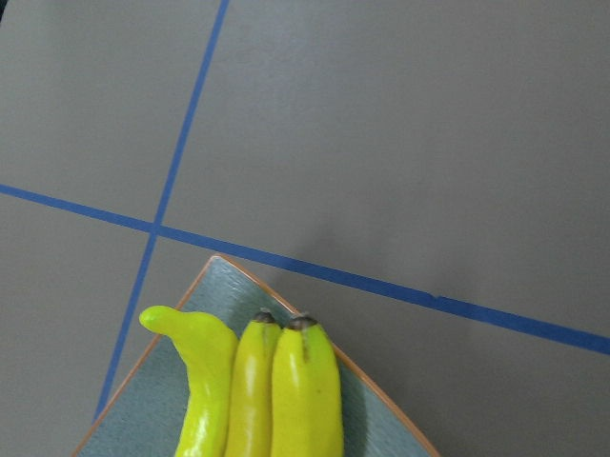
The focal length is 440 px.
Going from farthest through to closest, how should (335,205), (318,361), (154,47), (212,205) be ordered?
(154,47) > (212,205) > (335,205) > (318,361)

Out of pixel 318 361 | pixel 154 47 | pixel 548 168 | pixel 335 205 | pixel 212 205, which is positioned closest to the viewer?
pixel 318 361

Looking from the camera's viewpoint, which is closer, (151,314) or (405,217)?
(151,314)

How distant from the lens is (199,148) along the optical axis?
0.428 m

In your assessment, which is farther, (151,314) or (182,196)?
(182,196)

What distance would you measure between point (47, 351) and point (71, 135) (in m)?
0.244

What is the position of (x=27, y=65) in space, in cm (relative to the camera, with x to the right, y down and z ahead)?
(-36.6, -21.8, 58.0)

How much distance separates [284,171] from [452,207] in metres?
0.144

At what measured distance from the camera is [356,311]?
0.335 m

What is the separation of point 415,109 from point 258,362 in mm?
220

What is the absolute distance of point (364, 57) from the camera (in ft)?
1.211

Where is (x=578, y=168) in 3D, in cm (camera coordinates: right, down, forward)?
(17.9, -4.0, 28.9)

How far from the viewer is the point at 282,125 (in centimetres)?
39.2

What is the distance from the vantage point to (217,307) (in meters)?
0.322

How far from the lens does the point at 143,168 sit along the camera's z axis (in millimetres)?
455

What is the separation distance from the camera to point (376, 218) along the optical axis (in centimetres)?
34.1

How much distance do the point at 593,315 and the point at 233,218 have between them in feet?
0.917

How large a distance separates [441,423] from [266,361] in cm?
12.7

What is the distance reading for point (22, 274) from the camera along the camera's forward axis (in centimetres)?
50.8

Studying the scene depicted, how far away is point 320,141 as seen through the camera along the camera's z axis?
0.373 meters

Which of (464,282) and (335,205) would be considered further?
(335,205)

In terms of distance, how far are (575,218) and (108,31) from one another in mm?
521

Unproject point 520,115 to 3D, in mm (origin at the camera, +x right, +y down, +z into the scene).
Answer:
(151, -80, 309)
